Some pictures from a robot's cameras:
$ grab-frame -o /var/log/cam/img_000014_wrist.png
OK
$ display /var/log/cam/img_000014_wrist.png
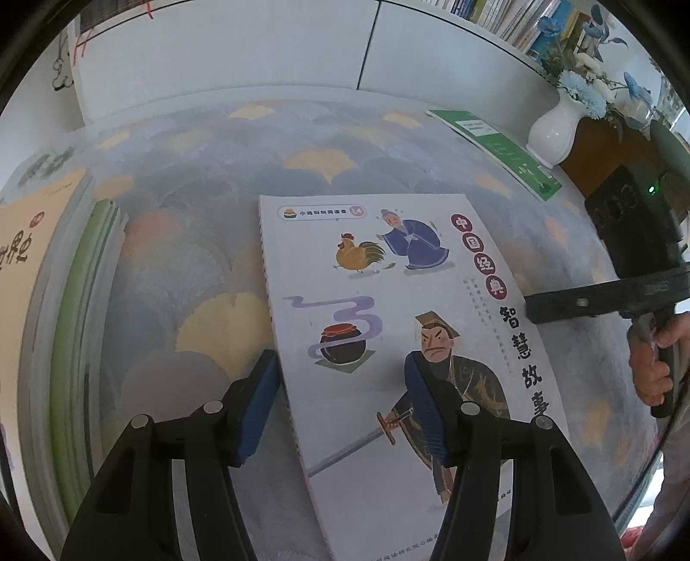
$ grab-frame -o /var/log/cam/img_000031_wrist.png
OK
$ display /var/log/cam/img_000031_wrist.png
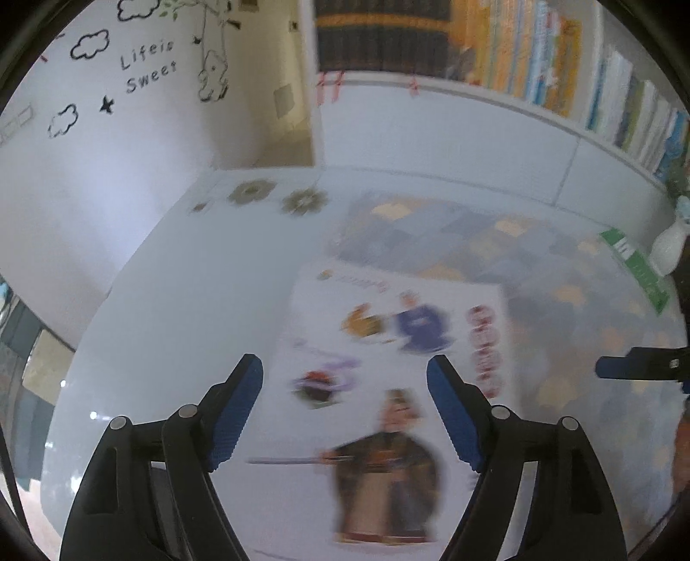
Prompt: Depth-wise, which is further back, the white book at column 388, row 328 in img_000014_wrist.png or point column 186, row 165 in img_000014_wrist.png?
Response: point column 186, row 165 in img_000014_wrist.png

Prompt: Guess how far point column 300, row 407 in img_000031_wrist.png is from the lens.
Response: 0.209 metres

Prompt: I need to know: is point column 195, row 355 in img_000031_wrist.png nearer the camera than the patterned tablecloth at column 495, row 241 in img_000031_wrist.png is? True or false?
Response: true

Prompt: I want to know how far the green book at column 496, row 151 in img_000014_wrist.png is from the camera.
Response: 0.297 metres

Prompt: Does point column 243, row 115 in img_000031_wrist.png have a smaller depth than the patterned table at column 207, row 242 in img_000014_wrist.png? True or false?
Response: false

